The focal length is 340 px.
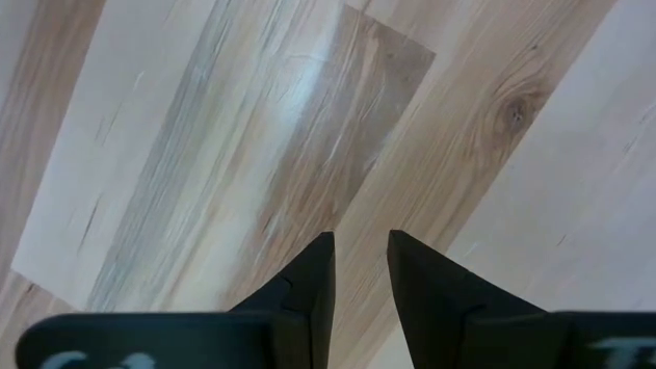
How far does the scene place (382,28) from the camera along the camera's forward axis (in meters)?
0.127

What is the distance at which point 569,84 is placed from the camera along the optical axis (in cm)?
12.1

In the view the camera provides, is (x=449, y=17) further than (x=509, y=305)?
Yes

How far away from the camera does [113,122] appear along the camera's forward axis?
14.8cm

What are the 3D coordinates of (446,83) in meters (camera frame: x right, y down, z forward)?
(0.045, -0.038, 0.127)

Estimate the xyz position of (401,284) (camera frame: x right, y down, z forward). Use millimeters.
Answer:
(20, 27, 91)

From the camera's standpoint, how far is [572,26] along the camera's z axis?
118 mm

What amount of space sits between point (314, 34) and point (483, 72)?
0.066 metres

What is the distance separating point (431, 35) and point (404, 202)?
0.209ft

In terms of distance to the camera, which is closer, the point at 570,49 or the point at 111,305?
the point at 570,49

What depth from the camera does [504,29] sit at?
0.398 feet

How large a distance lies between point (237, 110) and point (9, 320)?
0.545 feet

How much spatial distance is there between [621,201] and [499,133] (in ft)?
0.169

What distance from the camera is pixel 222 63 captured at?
0.138m

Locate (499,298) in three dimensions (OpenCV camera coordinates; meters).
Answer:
(0.032, 0.021, 0.062)

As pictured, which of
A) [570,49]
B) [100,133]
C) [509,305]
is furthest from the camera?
[100,133]

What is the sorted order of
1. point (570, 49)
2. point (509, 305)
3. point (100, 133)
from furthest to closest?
point (100, 133) > point (570, 49) > point (509, 305)

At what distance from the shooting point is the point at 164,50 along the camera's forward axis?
14.0cm

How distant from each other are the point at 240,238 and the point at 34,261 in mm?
109

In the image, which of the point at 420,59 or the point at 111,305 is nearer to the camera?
the point at 420,59

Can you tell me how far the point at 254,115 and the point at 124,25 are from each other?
67 millimetres

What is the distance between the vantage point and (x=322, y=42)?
131mm

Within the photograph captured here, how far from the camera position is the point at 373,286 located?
0.468 feet
